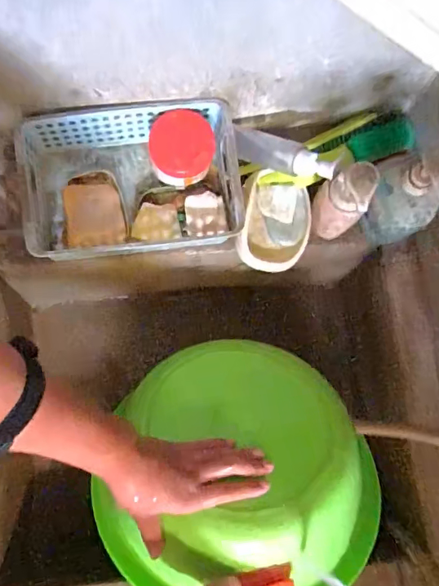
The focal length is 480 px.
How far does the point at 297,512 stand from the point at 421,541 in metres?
0.188

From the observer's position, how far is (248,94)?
0.607 metres

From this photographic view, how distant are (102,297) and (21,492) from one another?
0.320 metres

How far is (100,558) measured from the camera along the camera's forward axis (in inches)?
21.97

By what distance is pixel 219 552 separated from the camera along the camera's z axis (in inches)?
18.71

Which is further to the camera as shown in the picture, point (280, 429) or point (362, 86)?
point (362, 86)

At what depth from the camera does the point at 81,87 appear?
56.5 centimetres

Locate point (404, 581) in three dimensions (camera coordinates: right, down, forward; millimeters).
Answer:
(214, 338, 555)

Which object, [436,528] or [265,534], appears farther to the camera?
[436,528]

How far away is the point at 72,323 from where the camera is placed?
811mm

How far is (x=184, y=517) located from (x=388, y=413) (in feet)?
0.992

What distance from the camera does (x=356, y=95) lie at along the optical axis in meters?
0.636

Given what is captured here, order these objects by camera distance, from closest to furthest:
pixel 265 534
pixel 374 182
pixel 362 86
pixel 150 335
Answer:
pixel 265 534 < pixel 374 182 < pixel 362 86 < pixel 150 335

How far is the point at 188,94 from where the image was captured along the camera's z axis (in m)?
0.598

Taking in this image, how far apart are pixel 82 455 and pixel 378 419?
405 millimetres

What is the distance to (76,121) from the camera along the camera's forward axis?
23.34 inches

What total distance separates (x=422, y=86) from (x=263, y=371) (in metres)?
0.399

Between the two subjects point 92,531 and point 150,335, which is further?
point 150,335

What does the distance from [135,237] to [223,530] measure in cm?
36.3

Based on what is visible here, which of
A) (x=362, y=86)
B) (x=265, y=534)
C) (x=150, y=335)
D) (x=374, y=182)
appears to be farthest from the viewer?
(x=150, y=335)

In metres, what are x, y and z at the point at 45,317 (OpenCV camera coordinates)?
(-0.293, 0.043, 0.776)

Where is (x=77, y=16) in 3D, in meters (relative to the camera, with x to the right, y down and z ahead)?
(-0.143, -0.272, 0.482)

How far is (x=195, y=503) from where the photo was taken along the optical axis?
464mm
